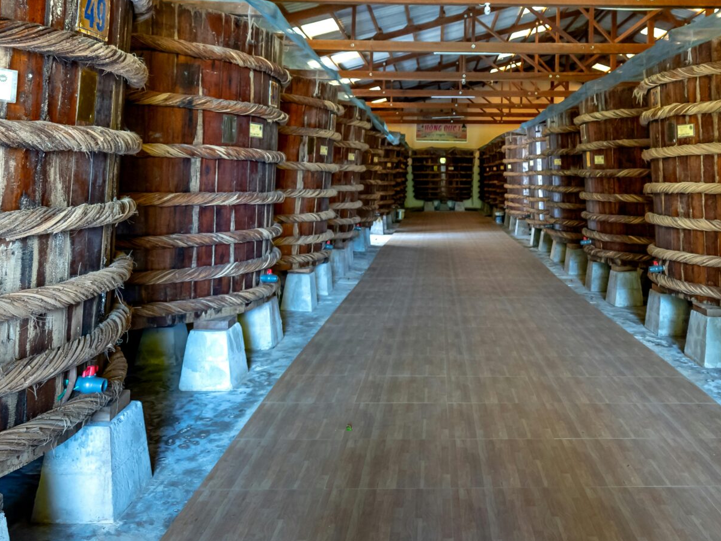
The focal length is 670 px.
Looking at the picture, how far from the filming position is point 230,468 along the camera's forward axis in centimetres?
395

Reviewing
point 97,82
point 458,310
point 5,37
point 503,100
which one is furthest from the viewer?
point 503,100

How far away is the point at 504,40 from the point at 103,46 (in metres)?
19.3

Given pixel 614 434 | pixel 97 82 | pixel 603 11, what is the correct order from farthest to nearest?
1. pixel 603 11
2. pixel 614 434
3. pixel 97 82

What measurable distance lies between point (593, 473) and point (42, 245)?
9.46 ft

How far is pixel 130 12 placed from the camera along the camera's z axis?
133 inches

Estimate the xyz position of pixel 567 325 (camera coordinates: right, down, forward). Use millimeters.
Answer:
(2317, 592, 7282)

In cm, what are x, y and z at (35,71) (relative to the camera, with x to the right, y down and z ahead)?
(-121, -77, 267)

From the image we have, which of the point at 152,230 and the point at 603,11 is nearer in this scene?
the point at 152,230

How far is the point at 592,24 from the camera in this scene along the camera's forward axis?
16.4m

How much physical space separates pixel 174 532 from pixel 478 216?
27.6 metres

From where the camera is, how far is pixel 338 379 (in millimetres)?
5539

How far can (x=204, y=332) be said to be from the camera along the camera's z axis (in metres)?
5.34

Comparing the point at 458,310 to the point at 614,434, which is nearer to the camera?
the point at 614,434

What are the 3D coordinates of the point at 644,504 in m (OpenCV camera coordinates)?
(1.40, 1.13, 3.28)

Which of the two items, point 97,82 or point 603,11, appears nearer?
point 97,82

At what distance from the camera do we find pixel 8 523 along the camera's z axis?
3.45 metres

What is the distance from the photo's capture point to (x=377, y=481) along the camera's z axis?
3709 millimetres

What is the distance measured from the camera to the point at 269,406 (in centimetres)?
492

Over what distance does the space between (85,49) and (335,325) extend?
5028 mm

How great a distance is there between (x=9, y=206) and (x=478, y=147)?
35.6m

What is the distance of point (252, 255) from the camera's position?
5.59 meters

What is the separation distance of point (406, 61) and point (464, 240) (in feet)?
37.7
